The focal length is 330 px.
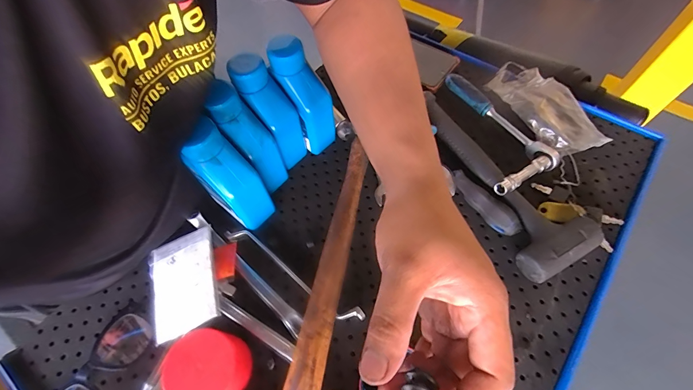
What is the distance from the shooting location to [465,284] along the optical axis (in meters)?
0.180

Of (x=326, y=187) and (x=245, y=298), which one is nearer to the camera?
(x=245, y=298)

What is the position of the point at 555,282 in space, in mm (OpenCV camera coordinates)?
(223, 94, 356)

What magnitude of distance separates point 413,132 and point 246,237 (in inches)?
9.49

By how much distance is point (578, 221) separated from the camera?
35.9 cm

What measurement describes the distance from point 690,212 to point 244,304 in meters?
0.884

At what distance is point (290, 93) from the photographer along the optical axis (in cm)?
37.3

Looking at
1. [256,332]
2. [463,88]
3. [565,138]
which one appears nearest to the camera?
[256,332]

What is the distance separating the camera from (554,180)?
41.6cm

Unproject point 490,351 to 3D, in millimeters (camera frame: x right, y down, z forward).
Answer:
(75, 82, 173)

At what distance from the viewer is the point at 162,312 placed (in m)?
0.357

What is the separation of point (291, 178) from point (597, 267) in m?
0.369

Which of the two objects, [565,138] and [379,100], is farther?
[565,138]

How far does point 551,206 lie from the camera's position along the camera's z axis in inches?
15.35

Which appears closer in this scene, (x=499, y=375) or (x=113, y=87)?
(x=499, y=375)

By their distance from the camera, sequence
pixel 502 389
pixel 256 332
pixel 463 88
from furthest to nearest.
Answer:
1. pixel 463 88
2. pixel 256 332
3. pixel 502 389

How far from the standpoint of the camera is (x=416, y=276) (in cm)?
18.3

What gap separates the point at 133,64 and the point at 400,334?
0.231 metres

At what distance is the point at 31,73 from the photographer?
0.171m

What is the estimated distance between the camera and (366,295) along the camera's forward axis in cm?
35.8

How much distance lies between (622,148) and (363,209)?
0.337 m

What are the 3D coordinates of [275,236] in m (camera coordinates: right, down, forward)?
(-0.085, 0.049, 0.394)

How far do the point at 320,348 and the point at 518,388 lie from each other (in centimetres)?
19.1
